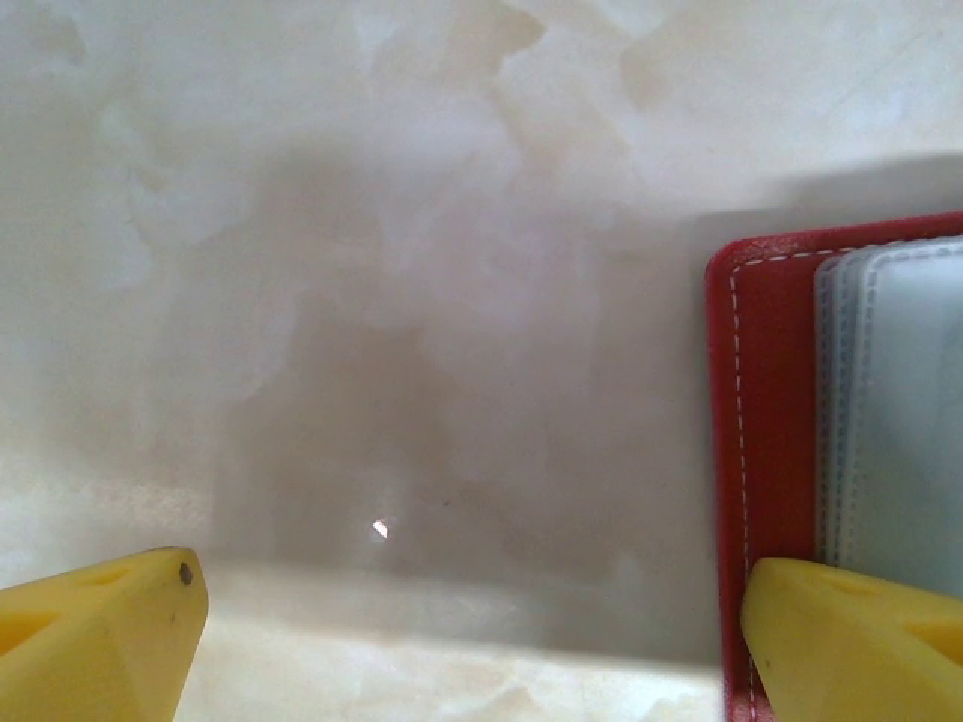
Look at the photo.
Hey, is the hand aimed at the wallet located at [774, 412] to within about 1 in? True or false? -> false
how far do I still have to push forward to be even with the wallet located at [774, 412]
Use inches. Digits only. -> 0.3
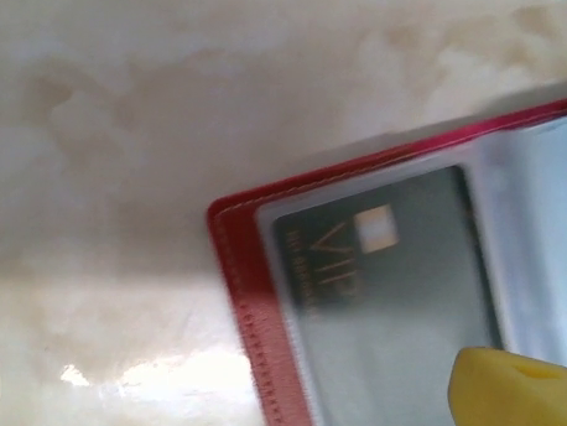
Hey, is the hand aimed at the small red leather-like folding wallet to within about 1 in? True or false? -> false
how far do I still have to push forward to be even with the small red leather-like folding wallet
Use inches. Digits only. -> 1.9
